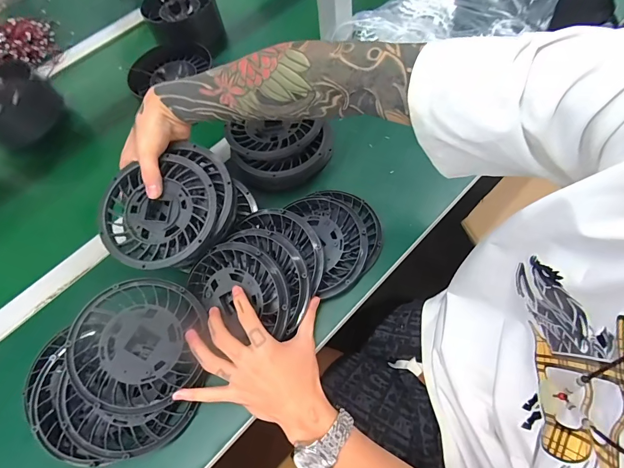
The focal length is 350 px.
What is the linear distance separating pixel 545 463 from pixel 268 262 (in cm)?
33.0

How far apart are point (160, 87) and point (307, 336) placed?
0.32 metres

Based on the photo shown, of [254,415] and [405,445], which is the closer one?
[254,415]

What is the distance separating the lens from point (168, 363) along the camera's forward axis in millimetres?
369

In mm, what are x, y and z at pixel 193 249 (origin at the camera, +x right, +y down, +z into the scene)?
(-130, 17, 382)

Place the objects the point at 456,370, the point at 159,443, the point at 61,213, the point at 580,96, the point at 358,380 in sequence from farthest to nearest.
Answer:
the point at 61,213
the point at 358,380
the point at 456,370
the point at 159,443
the point at 580,96

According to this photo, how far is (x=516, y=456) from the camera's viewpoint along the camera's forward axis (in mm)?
375

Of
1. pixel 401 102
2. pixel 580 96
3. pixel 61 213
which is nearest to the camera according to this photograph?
pixel 580 96

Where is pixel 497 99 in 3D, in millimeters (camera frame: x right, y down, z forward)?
(134, -97, 251)

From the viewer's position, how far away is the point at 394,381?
0.51 meters

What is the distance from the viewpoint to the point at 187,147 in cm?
42.1

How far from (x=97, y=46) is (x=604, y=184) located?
0.90m

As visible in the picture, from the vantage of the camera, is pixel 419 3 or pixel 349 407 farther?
pixel 419 3

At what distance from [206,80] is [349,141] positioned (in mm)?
239

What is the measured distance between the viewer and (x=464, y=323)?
0.47 metres

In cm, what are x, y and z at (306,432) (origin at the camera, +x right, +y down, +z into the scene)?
(-0.5, 19.8, 34.6)

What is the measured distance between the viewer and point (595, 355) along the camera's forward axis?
28.8 centimetres

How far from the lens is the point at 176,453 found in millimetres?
374

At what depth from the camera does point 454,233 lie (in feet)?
2.81

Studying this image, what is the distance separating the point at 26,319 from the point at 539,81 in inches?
23.96

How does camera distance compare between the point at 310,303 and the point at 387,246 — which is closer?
the point at 310,303

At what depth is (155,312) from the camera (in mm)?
376

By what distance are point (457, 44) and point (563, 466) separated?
381 mm
